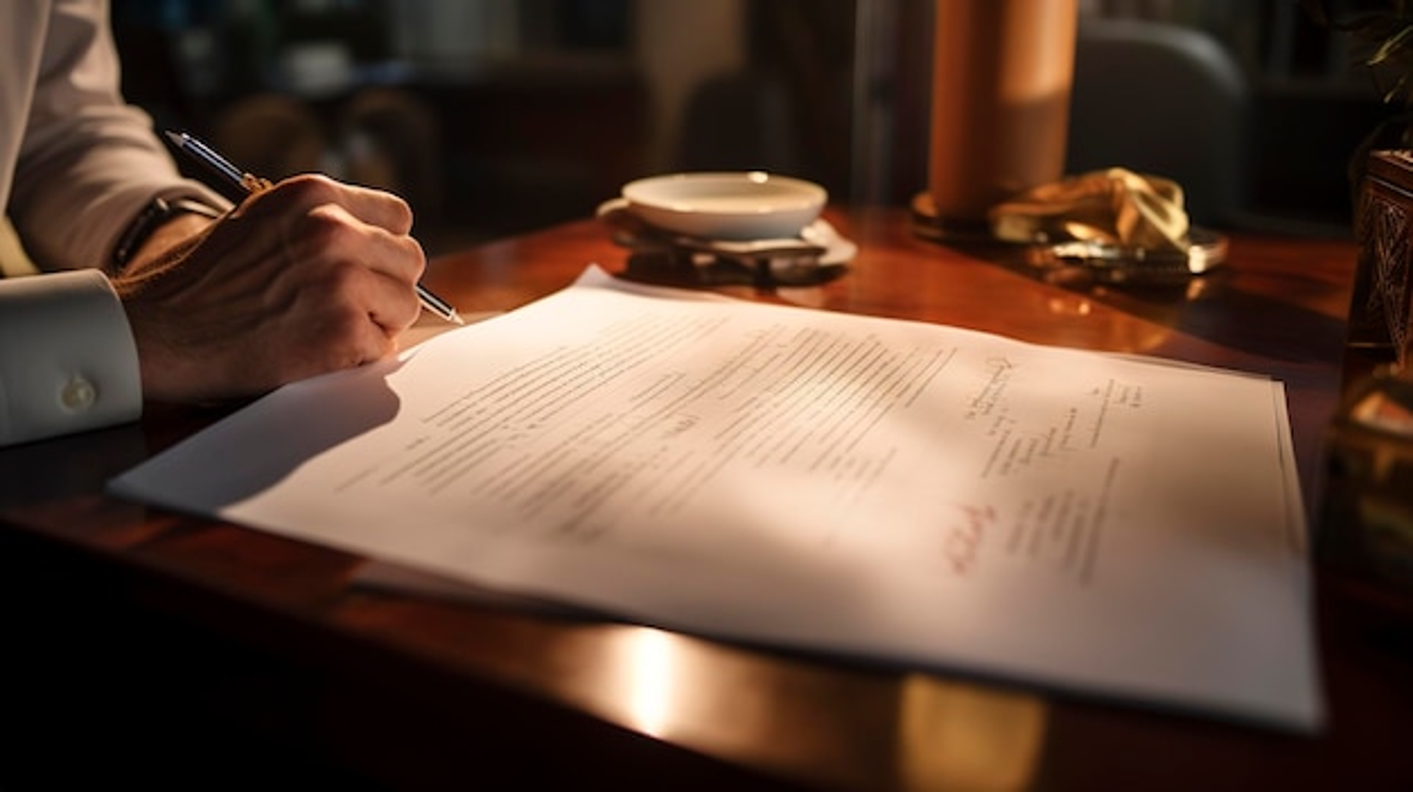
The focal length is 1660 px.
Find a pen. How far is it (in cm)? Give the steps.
Position in the image: (265, 183)
Edges: (168, 132), (461, 321)
Size in the image = √((461 − 168)² + (321 − 132)²) = 349 px
Real size ≈ 13.0 cm
Depth = focal length × real size ÷ size in the image = 1660 × 13.0 ÷ 349 = 61.8 cm
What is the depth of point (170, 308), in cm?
56.9
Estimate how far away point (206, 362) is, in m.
0.557
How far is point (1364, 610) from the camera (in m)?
0.427
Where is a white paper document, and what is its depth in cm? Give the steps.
Position in the image: (809, 486)
Edges: (123, 477), (1305, 558)
Size in the image = √((1305 − 123)² + (558 − 477)²) = 1185 px
Real size ≈ 34.2 cm
Depth = focal length × real size ÷ size in the image = 1660 × 34.2 ÷ 1185 = 47.9 cm
